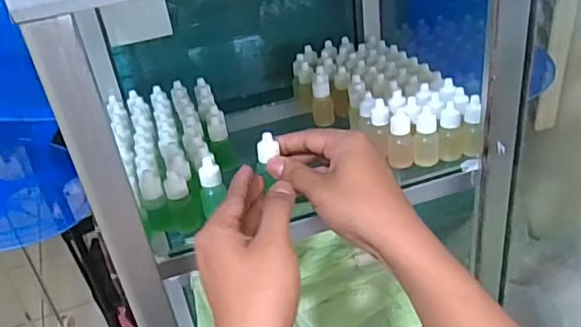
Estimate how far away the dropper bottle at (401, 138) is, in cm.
51.4
